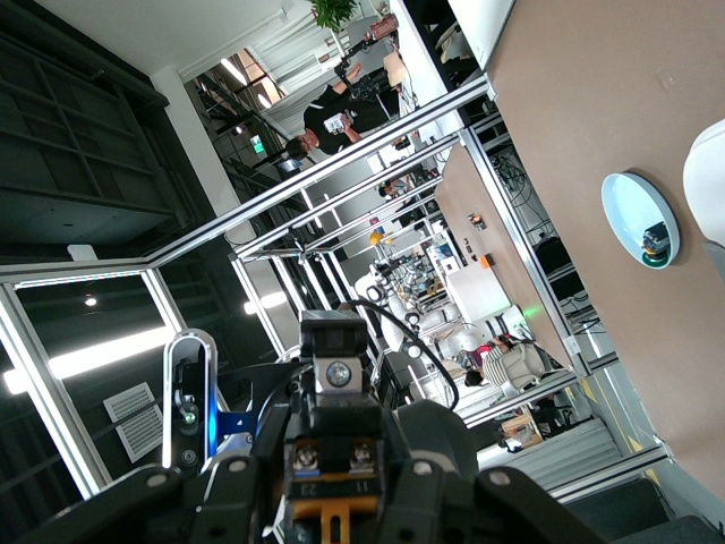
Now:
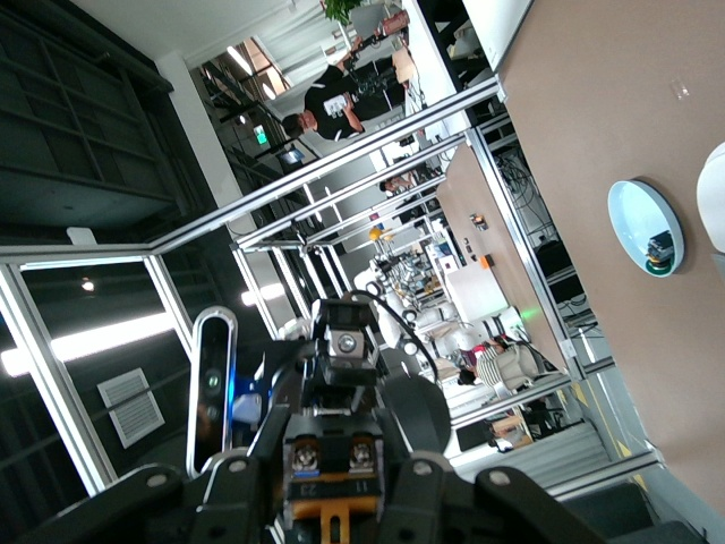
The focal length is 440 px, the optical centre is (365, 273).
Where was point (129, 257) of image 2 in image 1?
[126, 272]
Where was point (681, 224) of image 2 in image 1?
[675, 215]
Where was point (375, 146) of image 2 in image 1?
[371, 149]
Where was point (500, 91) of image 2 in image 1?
[489, 89]
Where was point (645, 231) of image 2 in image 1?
[640, 223]
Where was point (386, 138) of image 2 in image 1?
[381, 140]
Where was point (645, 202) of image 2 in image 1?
[638, 194]
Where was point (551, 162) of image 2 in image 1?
[543, 158]
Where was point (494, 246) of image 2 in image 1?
[493, 245]
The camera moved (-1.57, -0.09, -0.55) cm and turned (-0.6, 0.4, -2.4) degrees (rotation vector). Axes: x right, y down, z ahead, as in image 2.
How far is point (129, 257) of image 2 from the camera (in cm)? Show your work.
Same point in image 1: (126, 272)
Lens distortion: small
With the camera's turn undone = (126, 272) rotated by (0.6, -0.4, 2.4) degrees = (122, 257)
Disparity in x = 122 - 129 = -7 px, too small to triangulate
Depth ~ 131.0 cm
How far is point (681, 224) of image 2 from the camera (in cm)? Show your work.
Same point in image 1: (675, 215)
Lens distortion: small
With the camera's turn undone = (675, 215) rotated by (0.6, -0.4, 2.4) degrees = (673, 224)
Disparity in x = 673 - 681 = -8 px, too small to triangulate
Depth ~ 67.7 cm
